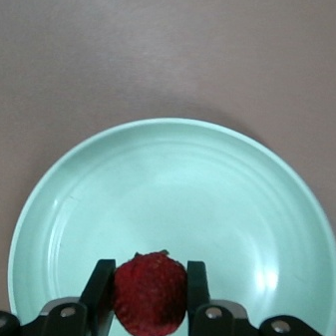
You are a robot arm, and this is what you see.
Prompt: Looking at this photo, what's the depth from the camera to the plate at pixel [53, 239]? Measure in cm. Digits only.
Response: 25

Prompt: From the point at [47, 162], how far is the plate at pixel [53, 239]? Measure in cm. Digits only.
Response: 5

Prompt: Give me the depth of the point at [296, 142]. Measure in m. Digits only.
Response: 0.24

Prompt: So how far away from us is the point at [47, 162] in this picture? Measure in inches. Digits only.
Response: 10

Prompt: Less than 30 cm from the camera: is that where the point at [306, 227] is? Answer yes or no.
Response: yes

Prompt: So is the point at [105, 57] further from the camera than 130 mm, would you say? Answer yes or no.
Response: yes

